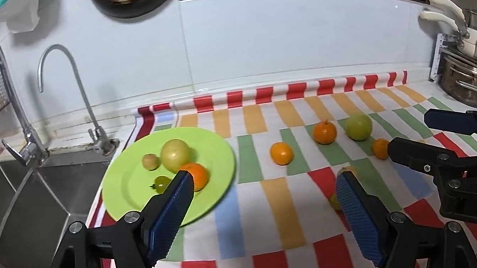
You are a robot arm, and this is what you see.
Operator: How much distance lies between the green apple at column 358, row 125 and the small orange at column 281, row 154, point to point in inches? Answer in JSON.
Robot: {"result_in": 6}
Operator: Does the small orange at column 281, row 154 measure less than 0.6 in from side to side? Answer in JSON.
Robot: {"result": false}
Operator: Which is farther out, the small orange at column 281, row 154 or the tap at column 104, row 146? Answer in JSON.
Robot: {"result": "tap"}
